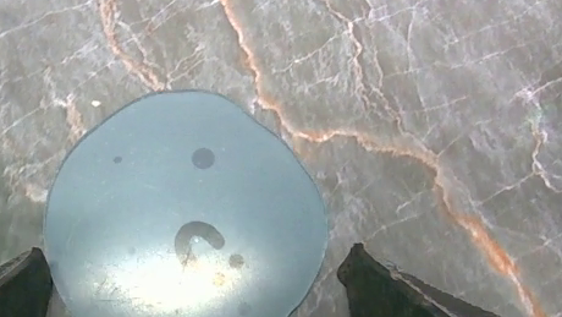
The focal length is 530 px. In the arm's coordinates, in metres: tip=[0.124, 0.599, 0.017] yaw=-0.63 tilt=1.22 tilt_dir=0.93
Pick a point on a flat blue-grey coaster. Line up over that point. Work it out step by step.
Flat blue-grey coaster: pixel (186, 238)
Spot straight below the gripper: (197, 263)
Error right in the picture ≈ -0.003 m
Error up in the picture ≈ 0.008 m
Picture right, in the arm's axes = (cos(yaw), sin(yaw)) = (cos(-0.63), sin(-0.63)) = (0.808, -0.589)
Picture up, in the arm's axes = (-sin(yaw), cos(yaw)) = (0.589, 0.808)
Move = error right · picture right + error up · picture up = -0.003 · (0.808, -0.589) + 0.008 · (0.589, 0.808) = (0.002, 0.008) m
Target = tip + move = (0.124, 0.599) + (0.002, 0.008) = (0.126, 0.607) m
Distance to move = √(0.002² + 0.008²) = 0.008 m
Lined up before moving (within 0.02 m)? 0.008 < 0.02, so yes
